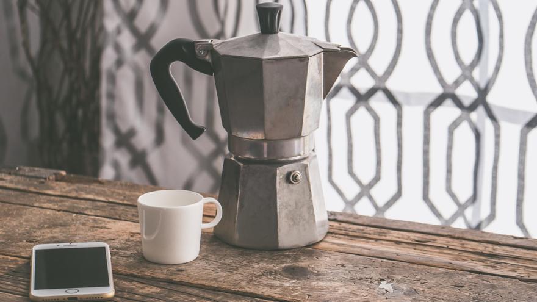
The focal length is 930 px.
How far is the phone screen from where the picture was taken? (in centimetres) Digits only.
Answer: 82.9
If I'm looking through this camera, how far away is the hinged lid at (271, 40)? (in centimetres) Digits only.
Answer: 87.9
Depth to the black plastic handle at (170, 84), please. (in centimetres) Digits only.
Answer: 90.8
Camera-to-surface at (232, 55) range? (in centimetres) Digits only.
Answer: 86.4
